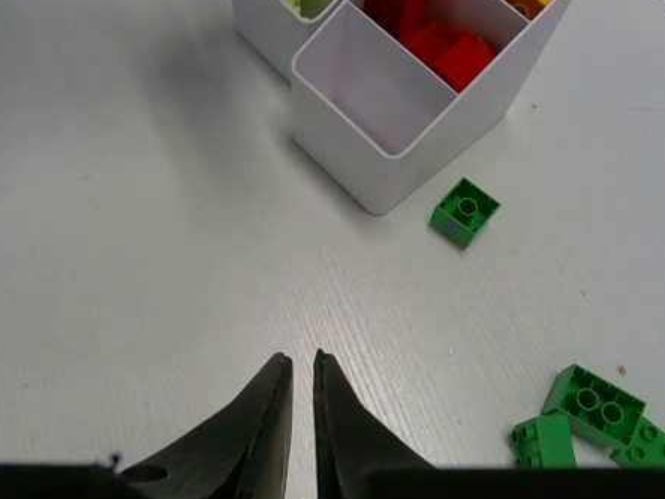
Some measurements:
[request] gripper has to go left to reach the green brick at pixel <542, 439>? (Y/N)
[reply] N
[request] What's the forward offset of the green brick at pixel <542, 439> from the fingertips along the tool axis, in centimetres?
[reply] 6.5 cm
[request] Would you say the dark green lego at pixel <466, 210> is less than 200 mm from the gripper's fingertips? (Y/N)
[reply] N
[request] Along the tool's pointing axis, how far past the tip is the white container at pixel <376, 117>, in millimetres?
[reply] 273 mm
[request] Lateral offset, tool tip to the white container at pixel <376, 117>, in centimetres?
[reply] right by 3.8 cm
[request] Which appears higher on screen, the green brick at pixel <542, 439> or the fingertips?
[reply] the fingertips
